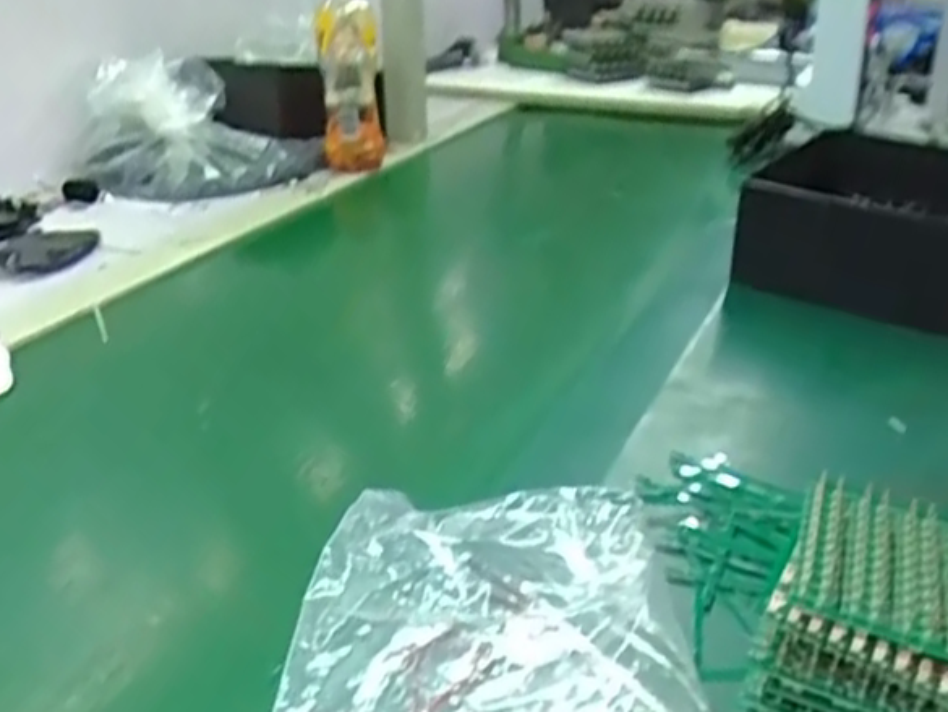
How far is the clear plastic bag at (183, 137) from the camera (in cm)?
111.8
